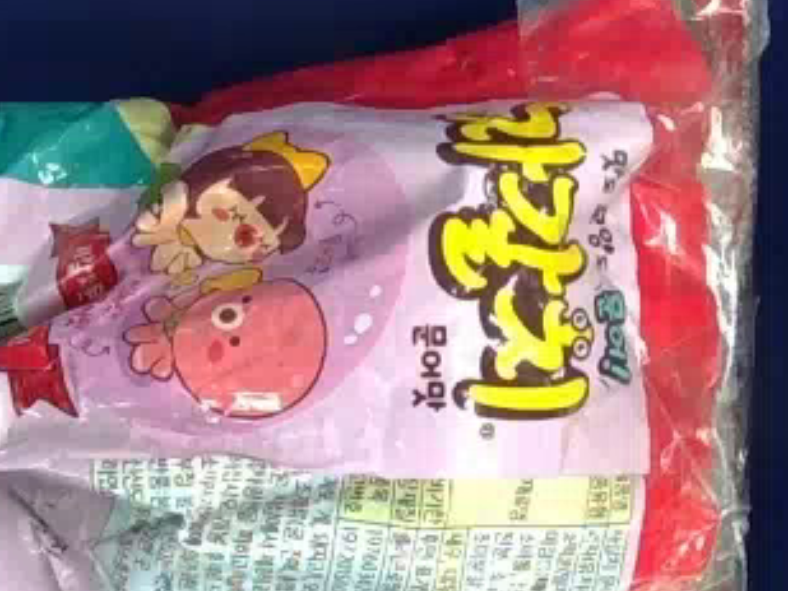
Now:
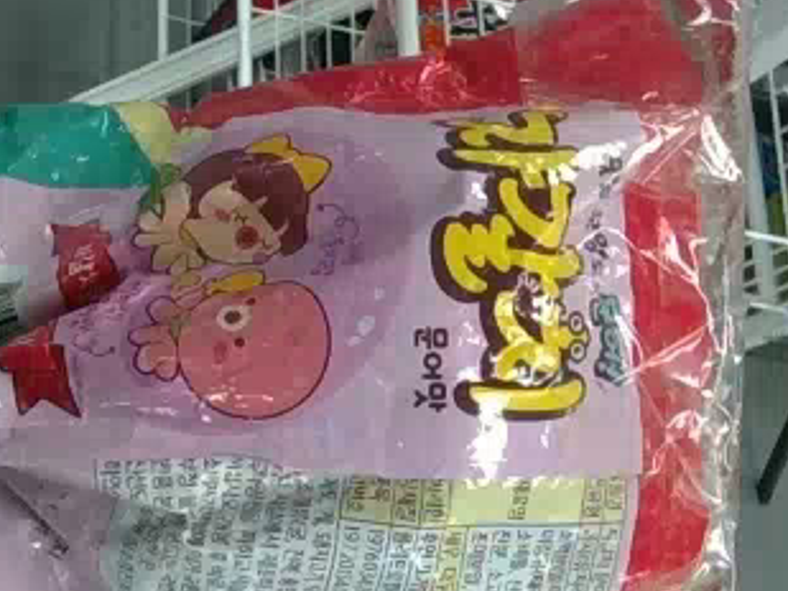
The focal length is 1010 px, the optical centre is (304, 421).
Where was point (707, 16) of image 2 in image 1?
moved
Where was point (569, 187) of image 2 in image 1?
moved
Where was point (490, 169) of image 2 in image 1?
moved
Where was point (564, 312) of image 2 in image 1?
moved
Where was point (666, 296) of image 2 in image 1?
moved
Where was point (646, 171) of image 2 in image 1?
moved
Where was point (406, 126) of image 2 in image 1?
moved
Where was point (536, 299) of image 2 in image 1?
moved
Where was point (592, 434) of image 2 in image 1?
moved
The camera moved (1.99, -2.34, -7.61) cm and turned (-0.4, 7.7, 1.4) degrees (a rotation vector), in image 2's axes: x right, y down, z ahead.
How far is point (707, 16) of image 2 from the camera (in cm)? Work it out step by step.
In image 1: it moved, so can't triangulate
Depth by eye ≈ 19.3 cm
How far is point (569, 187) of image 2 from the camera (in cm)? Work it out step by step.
In image 1: it moved, so can't triangulate
Depth by eye ≈ 17.6 cm
